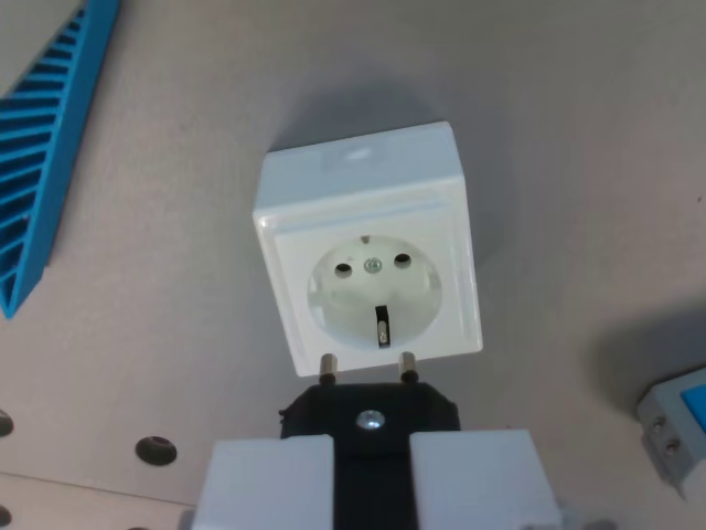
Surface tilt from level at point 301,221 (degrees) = 23
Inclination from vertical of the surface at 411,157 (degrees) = 2
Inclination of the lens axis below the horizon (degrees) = 62
